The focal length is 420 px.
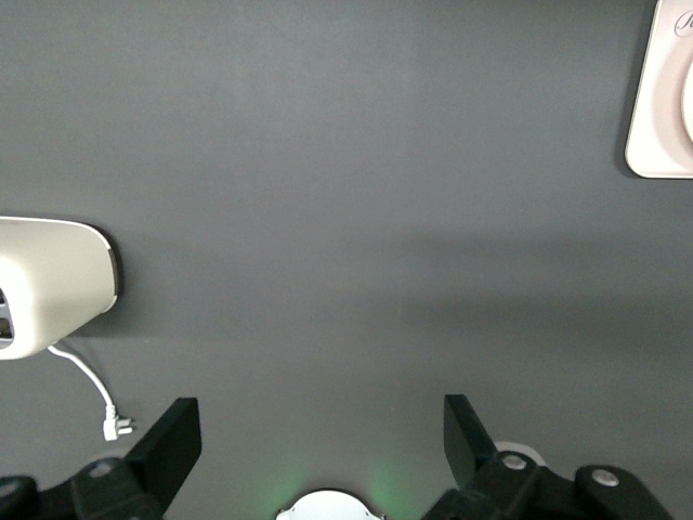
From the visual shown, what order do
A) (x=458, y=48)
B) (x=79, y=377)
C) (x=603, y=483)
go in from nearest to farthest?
(x=603, y=483), (x=458, y=48), (x=79, y=377)

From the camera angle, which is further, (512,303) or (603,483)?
(512,303)

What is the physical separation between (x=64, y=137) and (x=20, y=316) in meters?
0.248

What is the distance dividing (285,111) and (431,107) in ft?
0.596

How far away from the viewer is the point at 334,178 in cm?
54.7

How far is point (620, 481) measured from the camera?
0.309 ft

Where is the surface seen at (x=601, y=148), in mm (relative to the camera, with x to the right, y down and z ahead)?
(314, -144, 519)

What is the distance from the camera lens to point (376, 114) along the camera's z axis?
0.521 meters

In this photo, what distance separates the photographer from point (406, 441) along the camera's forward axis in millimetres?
667

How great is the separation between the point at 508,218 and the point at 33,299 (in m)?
0.568

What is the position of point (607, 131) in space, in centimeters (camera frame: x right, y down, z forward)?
(31.8, -16.4, 51.2)

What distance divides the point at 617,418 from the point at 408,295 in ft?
1.246

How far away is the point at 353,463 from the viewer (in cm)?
68.7

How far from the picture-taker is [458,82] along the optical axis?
0.504 metres

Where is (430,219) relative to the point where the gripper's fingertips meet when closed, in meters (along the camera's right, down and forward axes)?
(0.117, -0.122, 0.393)

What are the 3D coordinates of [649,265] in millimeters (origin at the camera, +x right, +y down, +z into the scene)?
(403, 2, 561)

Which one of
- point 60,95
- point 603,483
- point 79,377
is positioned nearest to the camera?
point 603,483

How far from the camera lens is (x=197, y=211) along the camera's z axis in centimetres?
57.1

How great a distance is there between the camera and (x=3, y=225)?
21.25 inches

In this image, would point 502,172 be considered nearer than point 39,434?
Yes

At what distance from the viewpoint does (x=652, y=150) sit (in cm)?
51.1

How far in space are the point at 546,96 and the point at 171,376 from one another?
65.8cm

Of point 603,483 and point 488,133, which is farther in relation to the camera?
point 488,133

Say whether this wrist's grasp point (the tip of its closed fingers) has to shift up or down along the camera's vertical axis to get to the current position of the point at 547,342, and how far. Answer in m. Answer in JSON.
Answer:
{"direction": "down", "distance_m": 0.051}

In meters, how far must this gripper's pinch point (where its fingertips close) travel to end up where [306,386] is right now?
0.501

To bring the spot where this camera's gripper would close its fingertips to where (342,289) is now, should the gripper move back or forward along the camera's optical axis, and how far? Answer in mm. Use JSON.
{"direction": "forward", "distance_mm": 430}

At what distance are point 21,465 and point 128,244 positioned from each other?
47.7 cm
